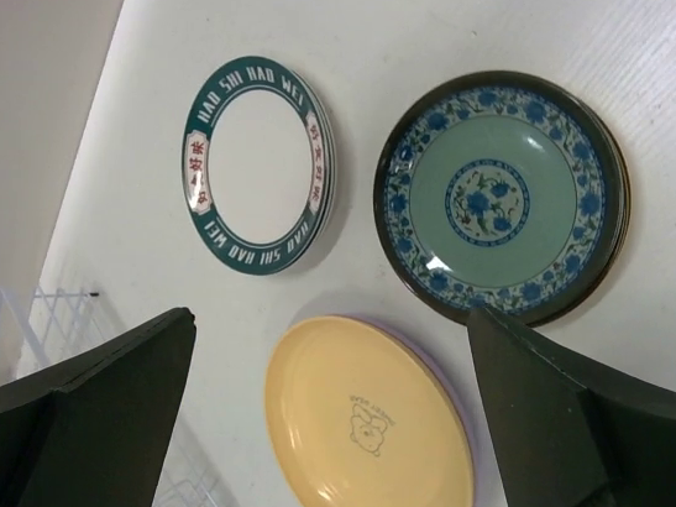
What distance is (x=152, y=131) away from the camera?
0.537 meters

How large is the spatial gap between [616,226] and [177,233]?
0.426 m

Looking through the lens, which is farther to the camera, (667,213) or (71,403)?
(667,213)

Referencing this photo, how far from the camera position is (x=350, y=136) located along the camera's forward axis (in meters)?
0.374

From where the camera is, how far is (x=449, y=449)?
34.1 cm

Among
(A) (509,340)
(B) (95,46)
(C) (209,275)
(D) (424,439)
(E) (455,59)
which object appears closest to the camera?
(A) (509,340)

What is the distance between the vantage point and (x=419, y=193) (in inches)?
12.79

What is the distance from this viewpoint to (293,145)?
39.4 cm

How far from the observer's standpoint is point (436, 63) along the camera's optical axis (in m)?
0.324

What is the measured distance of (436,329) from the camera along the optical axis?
348 millimetres

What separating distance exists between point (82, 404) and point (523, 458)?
0.293 ft

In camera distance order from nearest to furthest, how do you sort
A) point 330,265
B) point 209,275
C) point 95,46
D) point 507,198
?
1. point 507,198
2. point 330,265
3. point 209,275
4. point 95,46

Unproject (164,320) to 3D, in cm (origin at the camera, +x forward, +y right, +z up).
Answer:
(13.0, -4.6, -1.8)

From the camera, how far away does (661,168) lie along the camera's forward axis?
0.829 feet

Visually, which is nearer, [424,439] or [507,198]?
[507,198]

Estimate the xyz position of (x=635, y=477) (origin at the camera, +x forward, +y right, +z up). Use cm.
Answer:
(6.3, 3.9, -2.9)

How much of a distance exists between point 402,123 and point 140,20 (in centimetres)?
36.9

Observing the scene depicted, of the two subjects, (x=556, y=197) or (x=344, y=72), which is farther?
(x=344, y=72)

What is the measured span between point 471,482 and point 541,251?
15.9 cm

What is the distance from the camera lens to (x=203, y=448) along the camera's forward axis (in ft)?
1.816

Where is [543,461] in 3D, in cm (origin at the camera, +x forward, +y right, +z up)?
(9.4, 4.0, -4.0)

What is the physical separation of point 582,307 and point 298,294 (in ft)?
0.755

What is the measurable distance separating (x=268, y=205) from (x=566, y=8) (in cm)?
25.9
